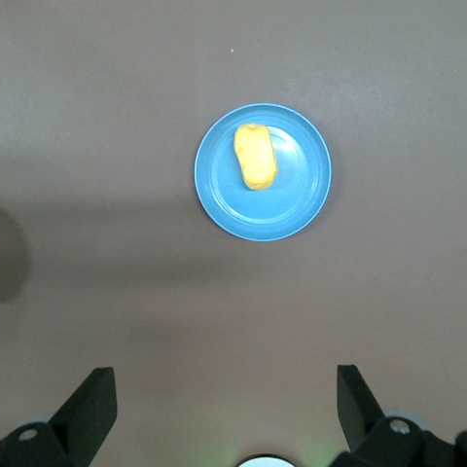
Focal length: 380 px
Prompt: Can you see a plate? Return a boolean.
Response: true

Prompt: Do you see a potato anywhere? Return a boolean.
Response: true

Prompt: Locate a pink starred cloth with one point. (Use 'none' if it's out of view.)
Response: none

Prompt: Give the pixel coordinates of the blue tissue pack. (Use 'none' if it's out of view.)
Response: none

